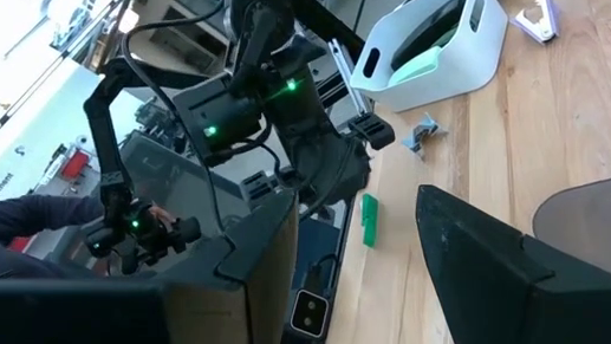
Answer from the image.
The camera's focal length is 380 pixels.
### Teleop check: in the wrist view, should I jog up or down to line up with the purple staple remover, and how far? Use a full sentence.
In end-effector coordinates, the vertical delta from the gripper's pointing axis to the purple staple remover is 0.019 m up.

### Does the purple staple remover lie on the left-hand or right-hand side of the gripper? Use a full sentence.
In the photo, the purple staple remover is found to the right of the gripper.

### Ignoring left-right and up-down, how far ahead of the fingers along the gripper's pointing direction is the purple staple remover? Use a full sentence.
Counting only the direction the gripper points, the purple staple remover is ahead of the jaw tips by 0.326 m.

